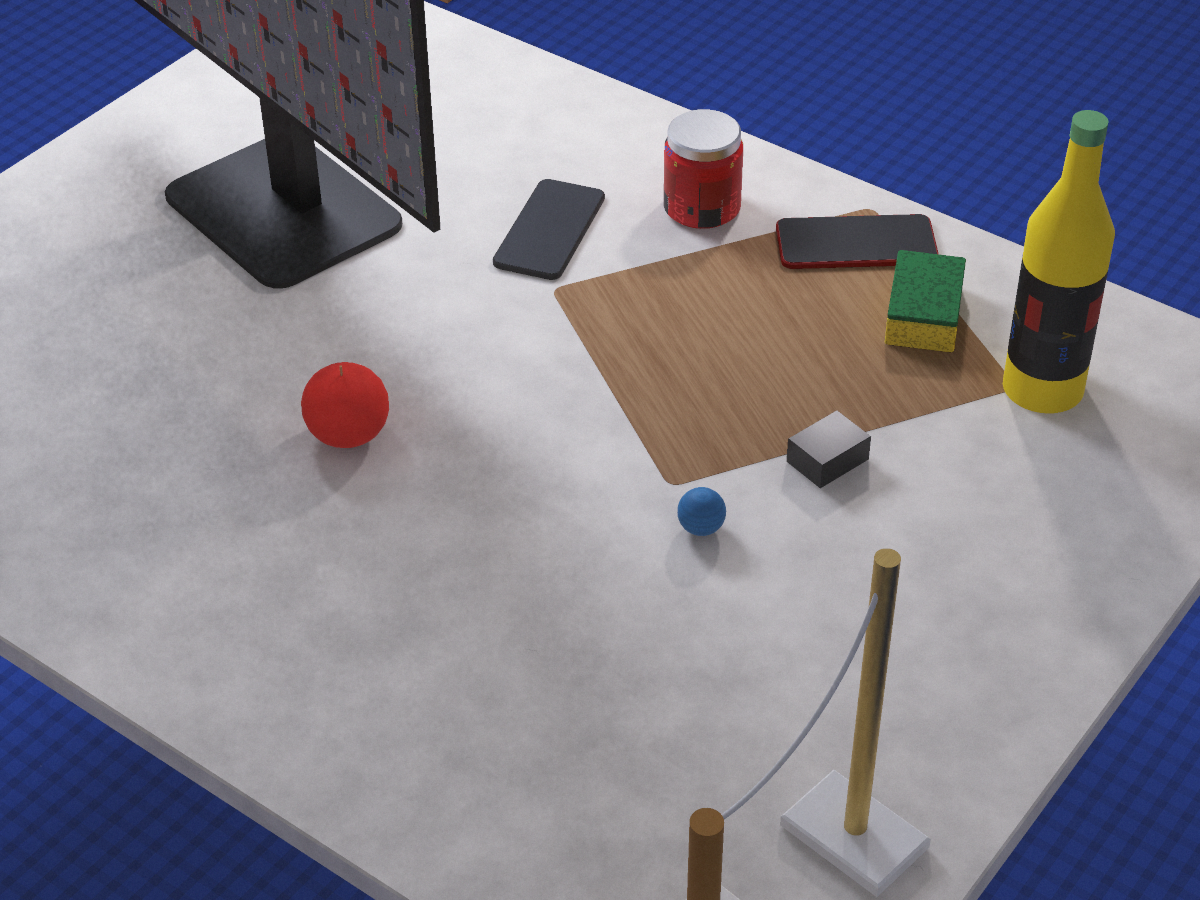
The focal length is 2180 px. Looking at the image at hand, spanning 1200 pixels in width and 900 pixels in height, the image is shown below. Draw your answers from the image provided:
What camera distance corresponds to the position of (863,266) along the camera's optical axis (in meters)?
2.178

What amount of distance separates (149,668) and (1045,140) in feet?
7.012

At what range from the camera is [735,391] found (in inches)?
80.58

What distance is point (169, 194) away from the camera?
89.04 inches

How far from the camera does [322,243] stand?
220.0 cm

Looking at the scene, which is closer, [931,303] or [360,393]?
[360,393]

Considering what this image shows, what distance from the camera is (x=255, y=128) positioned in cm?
236.3

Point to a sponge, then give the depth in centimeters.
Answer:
(925, 301), 208.0 centimeters

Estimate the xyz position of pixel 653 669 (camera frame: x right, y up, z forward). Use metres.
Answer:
(0.044, -0.181, 1.799)

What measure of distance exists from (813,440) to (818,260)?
28.7cm

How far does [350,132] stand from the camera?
2042 mm

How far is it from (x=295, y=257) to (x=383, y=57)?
32.2 cm

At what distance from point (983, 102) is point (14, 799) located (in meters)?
1.939

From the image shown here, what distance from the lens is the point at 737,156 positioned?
218.3cm

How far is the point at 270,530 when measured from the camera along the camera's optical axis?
1920 mm

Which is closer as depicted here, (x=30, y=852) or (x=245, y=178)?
(x=245, y=178)

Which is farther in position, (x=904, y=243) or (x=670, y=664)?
(x=904, y=243)

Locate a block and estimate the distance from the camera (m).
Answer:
(828, 449), 1.946 m

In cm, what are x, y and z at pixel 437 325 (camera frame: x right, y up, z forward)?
(-15.8, 12.1, 212.1)
